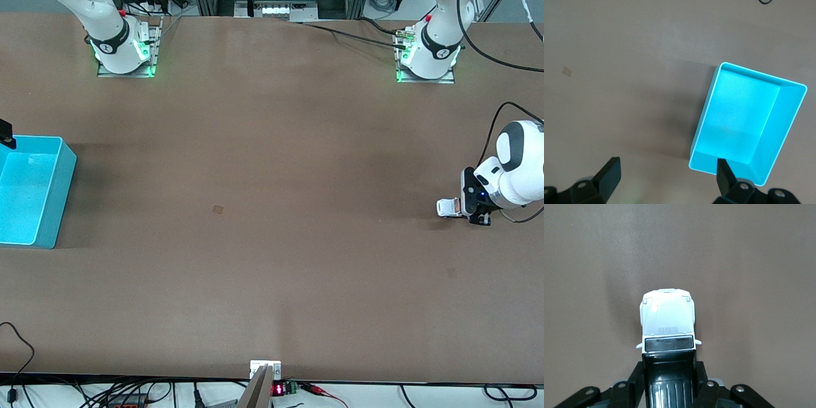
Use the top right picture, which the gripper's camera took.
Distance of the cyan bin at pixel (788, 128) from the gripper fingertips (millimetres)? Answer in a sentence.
Distance is 421 mm.
